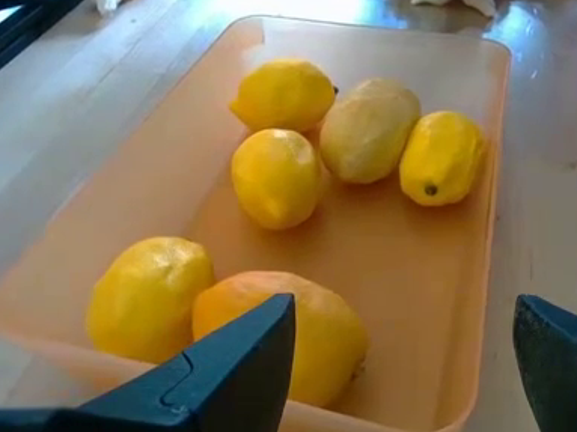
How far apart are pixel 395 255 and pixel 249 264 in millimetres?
82

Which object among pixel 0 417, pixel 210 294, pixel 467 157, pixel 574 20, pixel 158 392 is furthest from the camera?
pixel 574 20

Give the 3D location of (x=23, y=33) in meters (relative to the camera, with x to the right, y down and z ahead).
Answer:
(-0.243, -0.169, 0.499)

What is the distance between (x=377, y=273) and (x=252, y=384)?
192 millimetres

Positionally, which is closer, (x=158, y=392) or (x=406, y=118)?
(x=158, y=392)

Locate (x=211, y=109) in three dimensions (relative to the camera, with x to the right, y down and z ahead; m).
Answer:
(-0.049, -0.070, 0.333)

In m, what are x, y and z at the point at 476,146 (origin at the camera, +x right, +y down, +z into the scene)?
(0.107, -0.039, 0.265)

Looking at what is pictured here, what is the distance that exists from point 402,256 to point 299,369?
0.363ft

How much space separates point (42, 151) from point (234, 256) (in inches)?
7.32

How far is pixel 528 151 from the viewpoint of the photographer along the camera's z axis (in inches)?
12.40

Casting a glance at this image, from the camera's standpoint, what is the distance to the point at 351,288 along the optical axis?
257 mm

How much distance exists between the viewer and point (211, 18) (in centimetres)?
50.0

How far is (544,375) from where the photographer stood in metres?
0.084

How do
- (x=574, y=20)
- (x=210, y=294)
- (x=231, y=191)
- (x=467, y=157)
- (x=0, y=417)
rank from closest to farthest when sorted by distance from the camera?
(x=0, y=417) → (x=210, y=294) → (x=467, y=157) → (x=231, y=191) → (x=574, y=20)

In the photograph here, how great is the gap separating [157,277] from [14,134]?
250 mm

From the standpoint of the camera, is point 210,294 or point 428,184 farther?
point 428,184

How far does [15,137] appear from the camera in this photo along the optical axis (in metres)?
0.394

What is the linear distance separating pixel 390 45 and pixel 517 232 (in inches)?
6.01

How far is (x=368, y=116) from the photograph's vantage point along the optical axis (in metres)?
0.281

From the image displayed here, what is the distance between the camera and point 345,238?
0.923 ft

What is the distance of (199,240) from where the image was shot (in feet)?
0.969

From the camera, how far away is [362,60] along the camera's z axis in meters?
0.343
